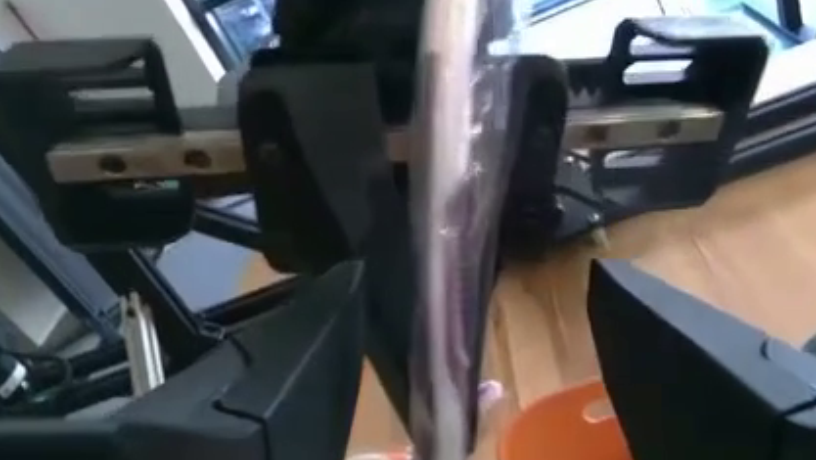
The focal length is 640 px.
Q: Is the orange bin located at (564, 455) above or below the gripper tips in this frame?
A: In the frame, the orange bin located at (564, 455) is below the gripper tips.
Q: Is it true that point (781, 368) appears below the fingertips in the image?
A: Yes.
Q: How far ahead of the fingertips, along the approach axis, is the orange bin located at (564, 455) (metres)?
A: The orange bin located at (564, 455) is 0.174 m ahead.
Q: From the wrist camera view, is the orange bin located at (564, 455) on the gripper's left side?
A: no
